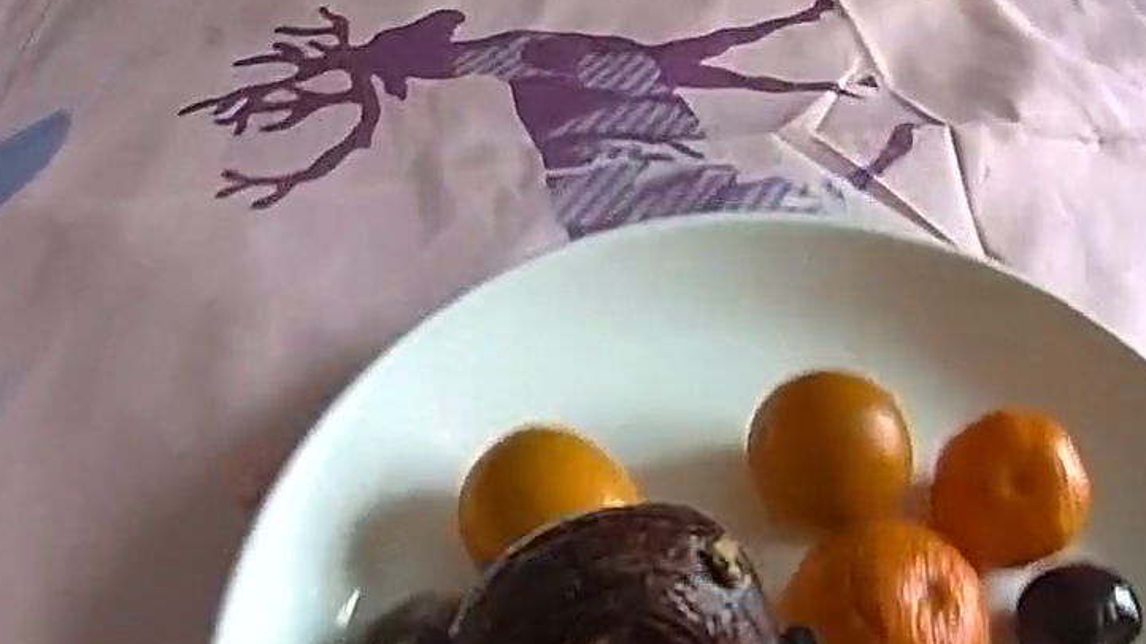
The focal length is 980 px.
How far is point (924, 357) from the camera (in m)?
0.244
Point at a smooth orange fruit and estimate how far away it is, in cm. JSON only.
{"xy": [827, 443], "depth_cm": 20.4}
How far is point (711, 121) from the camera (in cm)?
30.9
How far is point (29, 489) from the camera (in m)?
0.211
